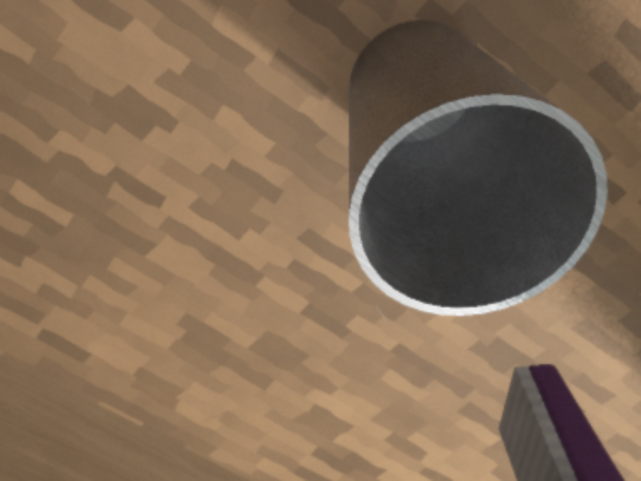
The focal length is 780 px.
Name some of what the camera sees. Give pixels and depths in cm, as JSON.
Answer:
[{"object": "cup", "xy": [463, 176], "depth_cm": 31.1}]

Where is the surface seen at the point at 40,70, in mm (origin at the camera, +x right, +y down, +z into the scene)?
(-115, -69, 311)

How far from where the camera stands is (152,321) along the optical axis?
1.263 ft

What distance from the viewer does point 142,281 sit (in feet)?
1.22

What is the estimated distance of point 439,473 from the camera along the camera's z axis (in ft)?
1.51

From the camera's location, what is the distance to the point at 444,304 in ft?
0.85

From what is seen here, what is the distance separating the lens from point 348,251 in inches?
14.62

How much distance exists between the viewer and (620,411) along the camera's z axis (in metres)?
0.44

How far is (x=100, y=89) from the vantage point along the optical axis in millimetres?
317

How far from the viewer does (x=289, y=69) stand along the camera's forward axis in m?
0.32

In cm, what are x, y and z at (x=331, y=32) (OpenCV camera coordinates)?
(0.4, -8.3, 31.3)
